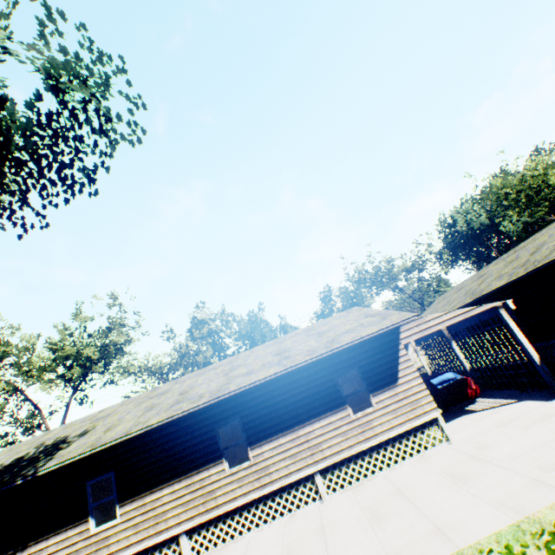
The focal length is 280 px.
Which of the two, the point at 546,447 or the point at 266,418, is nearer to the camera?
the point at 546,447

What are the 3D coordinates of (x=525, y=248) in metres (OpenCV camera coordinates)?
(15.32, -1.80, 17.17)

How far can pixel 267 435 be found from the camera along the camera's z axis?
10.4 m

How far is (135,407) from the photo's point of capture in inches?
519

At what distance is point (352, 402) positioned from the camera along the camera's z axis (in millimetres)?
19688

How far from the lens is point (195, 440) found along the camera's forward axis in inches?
415

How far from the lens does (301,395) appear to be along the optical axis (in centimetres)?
1090

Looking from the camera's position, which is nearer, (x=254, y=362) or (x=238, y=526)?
(x=238, y=526)

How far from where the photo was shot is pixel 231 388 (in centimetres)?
1008

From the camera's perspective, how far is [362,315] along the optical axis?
13984mm

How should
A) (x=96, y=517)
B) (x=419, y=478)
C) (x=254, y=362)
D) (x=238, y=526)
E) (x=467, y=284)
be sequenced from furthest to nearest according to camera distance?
(x=467, y=284) > (x=96, y=517) > (x=254, y=362) > (x=238, y=526) > (x=419, y=478)

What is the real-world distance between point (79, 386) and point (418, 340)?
31.2 m

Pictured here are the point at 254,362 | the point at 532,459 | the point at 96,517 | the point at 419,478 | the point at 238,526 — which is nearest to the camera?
the point at 532,459

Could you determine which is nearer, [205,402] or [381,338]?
[205,402]

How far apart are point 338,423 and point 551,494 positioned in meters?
5.93

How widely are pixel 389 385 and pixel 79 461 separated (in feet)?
40.1

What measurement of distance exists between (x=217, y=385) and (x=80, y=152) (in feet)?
32.5

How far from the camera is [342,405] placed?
10.7 meters

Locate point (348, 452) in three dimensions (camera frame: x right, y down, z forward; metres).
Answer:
(2.54, 6.29, 9.99)

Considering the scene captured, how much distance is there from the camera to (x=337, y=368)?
11.2 m

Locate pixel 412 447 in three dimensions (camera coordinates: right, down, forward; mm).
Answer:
(5471, 6878, 11258)

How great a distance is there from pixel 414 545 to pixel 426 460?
4.39 m

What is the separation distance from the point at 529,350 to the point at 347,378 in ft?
37.2
